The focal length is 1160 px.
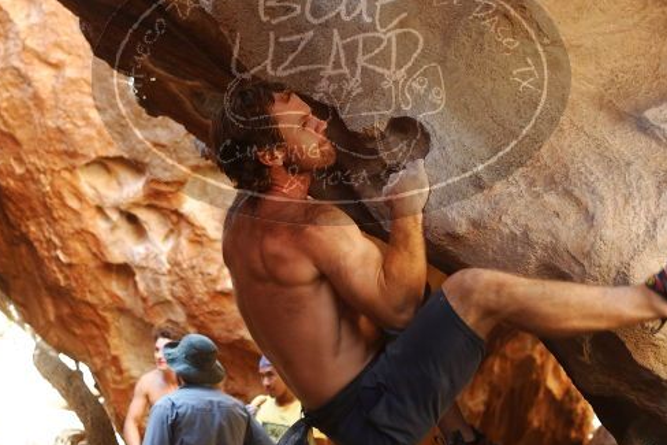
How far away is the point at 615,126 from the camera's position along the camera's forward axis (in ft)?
12.0

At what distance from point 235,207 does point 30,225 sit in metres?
4.39

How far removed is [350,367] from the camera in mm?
3449

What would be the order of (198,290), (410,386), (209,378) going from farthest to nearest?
(198,290), (209,378), (410,386)

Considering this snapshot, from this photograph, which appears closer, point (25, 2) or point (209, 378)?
point (209, 378)

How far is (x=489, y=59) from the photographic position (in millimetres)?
3753

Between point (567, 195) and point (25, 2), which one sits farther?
point (25, 2)

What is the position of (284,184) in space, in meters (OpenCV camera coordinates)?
(-0.15, -0.11, 3.47)

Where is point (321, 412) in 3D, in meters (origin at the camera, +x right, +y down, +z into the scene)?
(-0.03, 0.57, 3.48)

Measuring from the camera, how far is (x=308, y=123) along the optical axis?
11.4 feet

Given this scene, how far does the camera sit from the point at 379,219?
12.5 ft

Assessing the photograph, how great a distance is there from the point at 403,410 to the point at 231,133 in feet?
3.14

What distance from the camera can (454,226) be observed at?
3.59 m

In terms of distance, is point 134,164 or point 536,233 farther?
point 134,164

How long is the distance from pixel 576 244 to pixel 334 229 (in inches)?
29.0

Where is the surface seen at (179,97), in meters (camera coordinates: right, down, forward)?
(-0.70, -0.56, 5.25)

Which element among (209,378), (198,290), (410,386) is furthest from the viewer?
(198,290)

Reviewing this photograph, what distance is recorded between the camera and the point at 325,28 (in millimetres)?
3772

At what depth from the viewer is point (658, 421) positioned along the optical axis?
3.72 meters

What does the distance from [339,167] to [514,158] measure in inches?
23.8

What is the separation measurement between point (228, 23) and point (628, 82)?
1.32 meters

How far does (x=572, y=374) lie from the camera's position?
3.77m

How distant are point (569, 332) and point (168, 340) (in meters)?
4.17
